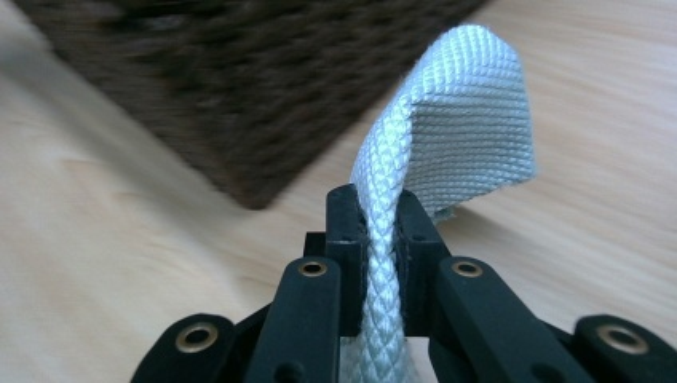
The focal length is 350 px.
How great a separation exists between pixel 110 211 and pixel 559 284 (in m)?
0.23

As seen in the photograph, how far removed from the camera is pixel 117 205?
200mm

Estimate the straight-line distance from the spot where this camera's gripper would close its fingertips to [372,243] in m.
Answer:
0.03

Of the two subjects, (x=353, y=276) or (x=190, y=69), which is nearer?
(x=353, y=276)

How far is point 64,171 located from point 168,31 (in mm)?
168

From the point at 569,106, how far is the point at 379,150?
170 millimetres

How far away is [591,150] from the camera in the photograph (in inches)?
7.26

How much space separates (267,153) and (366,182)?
89 mm

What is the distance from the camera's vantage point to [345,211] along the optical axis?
0.09 meters

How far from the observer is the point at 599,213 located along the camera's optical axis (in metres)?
0.17

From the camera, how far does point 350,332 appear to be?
0.256 feet

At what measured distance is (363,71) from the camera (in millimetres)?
194

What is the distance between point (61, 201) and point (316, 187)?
0.509ft

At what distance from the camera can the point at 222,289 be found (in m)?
0.17

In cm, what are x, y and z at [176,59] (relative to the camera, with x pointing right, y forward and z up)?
(-5.4, 11.6, 4.4)

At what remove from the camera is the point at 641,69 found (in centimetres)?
21.0

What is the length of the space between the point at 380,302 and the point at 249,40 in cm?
10.8

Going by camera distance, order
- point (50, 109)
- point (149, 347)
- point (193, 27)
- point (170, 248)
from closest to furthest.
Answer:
1. point (193, 27)
2. point (149, 347)
3. point (170, 248)
4. point (50, 109)

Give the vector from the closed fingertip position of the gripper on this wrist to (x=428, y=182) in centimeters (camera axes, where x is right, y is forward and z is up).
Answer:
(2.5, 1.5, 1.0)

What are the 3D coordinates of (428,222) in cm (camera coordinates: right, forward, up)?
(2.2, 8.5, -0.8)

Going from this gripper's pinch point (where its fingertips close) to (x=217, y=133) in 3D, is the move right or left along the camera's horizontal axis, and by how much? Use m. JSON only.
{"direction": "left", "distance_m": 0.058}

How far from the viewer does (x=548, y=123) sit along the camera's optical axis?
7.75 inches

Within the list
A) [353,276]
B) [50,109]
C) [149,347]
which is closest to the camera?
[353,276]

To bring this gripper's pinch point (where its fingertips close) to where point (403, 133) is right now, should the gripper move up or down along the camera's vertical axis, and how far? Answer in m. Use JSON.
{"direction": "up", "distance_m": 0.022}

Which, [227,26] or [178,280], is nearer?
[227,26]

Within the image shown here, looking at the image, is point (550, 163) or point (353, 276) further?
point (550, 163)

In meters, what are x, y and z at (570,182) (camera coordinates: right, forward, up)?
(0.119, 0.176, 0.004)
